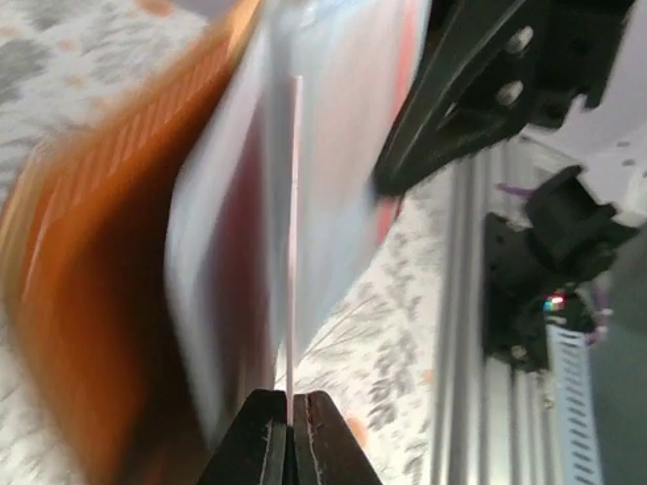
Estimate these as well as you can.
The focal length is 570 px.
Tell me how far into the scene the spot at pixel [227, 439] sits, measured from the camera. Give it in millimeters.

74 millimeters.

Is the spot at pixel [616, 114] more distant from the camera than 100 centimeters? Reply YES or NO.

NO.

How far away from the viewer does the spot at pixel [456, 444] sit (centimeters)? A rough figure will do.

48 centimeters.

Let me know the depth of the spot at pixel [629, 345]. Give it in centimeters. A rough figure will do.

65 centimeters.

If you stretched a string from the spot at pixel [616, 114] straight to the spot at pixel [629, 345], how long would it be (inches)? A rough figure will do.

13 inches.

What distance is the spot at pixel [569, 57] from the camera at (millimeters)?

199 millimeters.

